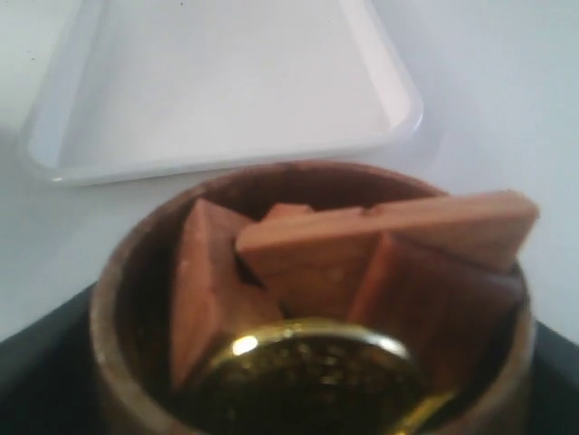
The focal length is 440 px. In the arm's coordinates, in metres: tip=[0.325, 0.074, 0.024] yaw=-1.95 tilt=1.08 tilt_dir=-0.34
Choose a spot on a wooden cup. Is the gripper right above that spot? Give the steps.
Wooden cup: at (129, 308)
Going straight down, the gripper lands at: (296, 357)
Offset right in the picture ≈ -0.026 m
Offset up in the picture ≈ -0.018 m (as if seen from straight overhead; perspective puts the point's pixel above the landing spot)
Picture right, in the arm's axes = (cos(yaw), sin(yaw)) = (cos(-1.95), sin(-1.95)) = (-0.370, -0.929)
Picture up, in the arm's axes = (-sin(yaw), cos(yaw)) = (0.929, -0.370)
Move = offset right * picture right + offset up * picture up = -0.026 * (-0.370, -0.929) + (-0.018) * (0.929, -0.370) = (-0.007, 0.031) m
New position = tip + move = (0.325, 0.074) + (-0.007, 0.031) = (0.318, 0.105) m
Distance to move = sqrt((-0.007)^2 + 0.031^2) = 0.032 m
Lined up (within 0.02 m)? 0.032 >= 0.02, so no
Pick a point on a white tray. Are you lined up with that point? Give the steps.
White tray: at (161, 86)
Going straight down, the gripper lands at: (296, 357)
Offset right in the picture ≈ -0.068 m
Offset up in the picture ≈ 0.144 m
Picture right, in the arm's axes = (cos(yaw), sin(yaw)) = (cos(-1.95), sin(-1.95)) = (-0.370, -0.929)
Picture up, in the arm's axes = (-sin(yaw), cos(yaw)) = (0.929, -0.370)
Move = offset right * picture right + offset up * picture up = -0.068 * (-0.370, -0.929) + 0.144 * (0.929, -0.370) = (0.159, 0.010) m
New position = tip + move = (0.325, 0.074) + (0.159, 0.010) = (0.484, 0.084) m
Distance to move = sqrt(0.159^2 + 0.010^2) = 0.159 m
Lined up (within 0.02 m)? 0.159 >= 0.02, so no
